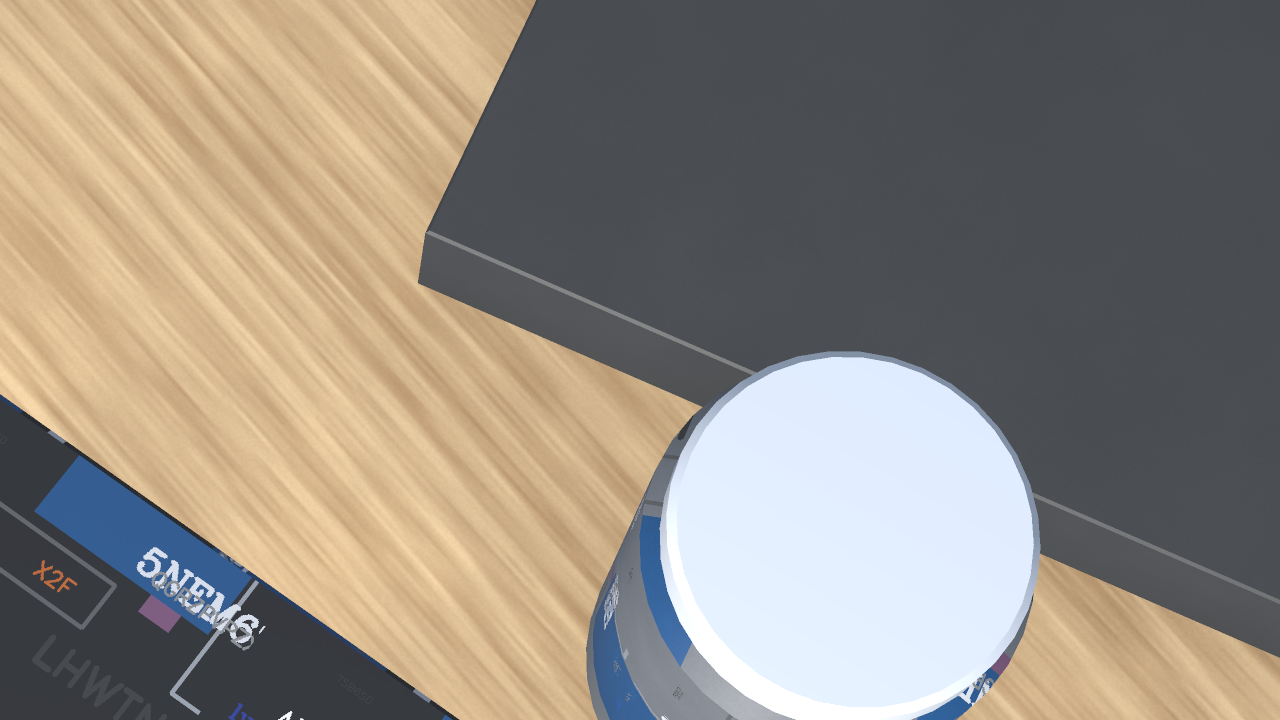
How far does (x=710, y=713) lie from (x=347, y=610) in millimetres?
142

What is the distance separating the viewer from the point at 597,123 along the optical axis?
76.6cm

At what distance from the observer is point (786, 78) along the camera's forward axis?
776mm

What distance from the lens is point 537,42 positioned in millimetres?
771

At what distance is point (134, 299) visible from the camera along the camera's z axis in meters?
0.78

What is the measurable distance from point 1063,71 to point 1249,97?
51 millimetres

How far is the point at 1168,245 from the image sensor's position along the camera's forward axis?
0.78 meters

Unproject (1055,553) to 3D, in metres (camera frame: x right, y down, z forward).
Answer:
(0.110, 0.051, 0.780)

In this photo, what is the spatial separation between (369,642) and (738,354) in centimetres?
12.0

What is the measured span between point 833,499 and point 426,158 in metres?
0.21

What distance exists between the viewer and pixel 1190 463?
29.77 inches

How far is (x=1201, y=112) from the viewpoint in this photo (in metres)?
0.79

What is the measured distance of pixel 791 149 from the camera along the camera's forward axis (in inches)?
30.32

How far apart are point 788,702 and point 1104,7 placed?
258 millimetres

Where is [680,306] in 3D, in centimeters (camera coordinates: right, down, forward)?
(1.0, -1.4, 75.3)

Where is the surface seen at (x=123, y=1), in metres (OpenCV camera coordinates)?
(-0.141, -0.098, 0.803)

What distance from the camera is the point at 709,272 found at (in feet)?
2.48

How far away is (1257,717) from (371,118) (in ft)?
0.94
